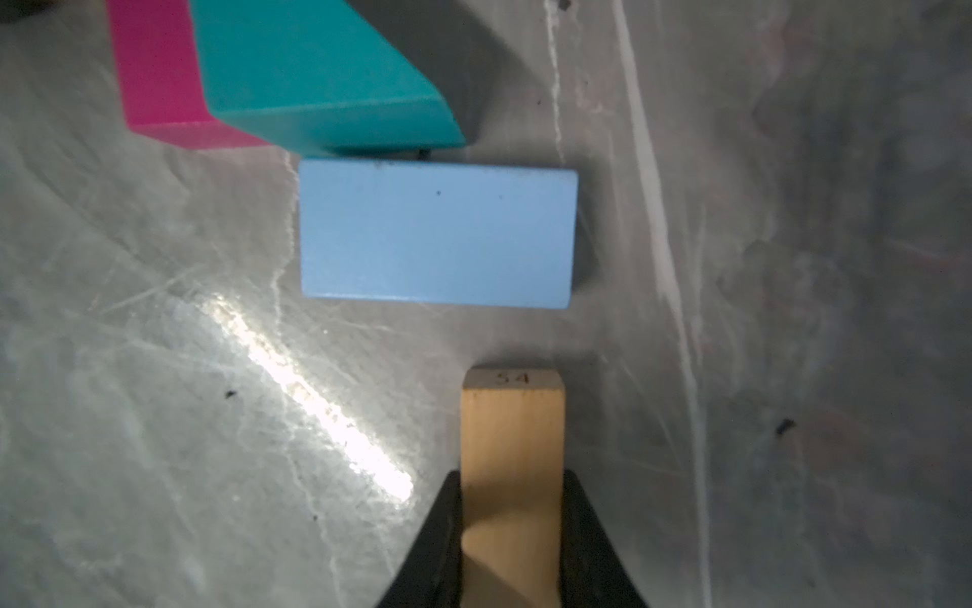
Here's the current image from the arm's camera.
Query: To bring the blue block at pixel (x=410, y=231) over to the magenta block at pixel (x=153, y=41), does the robot need to move it down or up in the image?
Result: up
Query: Compared to the magenta block at pixel (x=153, y=41), is the blue block at pixel (x=410, y=231) more to the left or to the right in this photo?
Result: right
